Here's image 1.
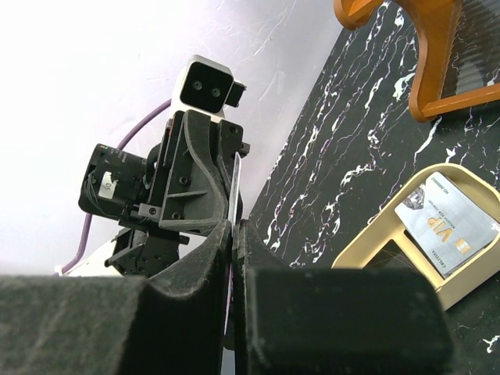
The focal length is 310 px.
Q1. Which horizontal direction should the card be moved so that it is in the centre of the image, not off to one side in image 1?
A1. left

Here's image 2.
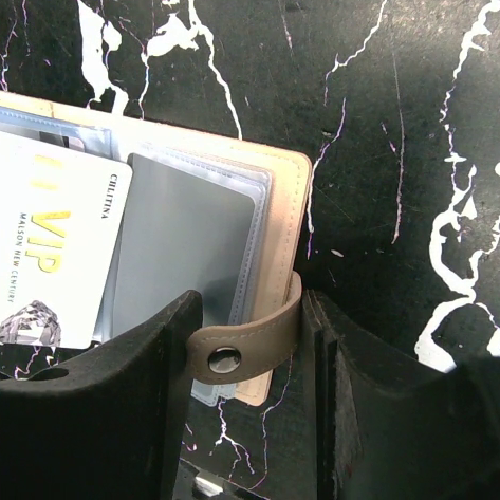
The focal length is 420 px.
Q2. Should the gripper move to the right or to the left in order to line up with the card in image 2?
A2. left

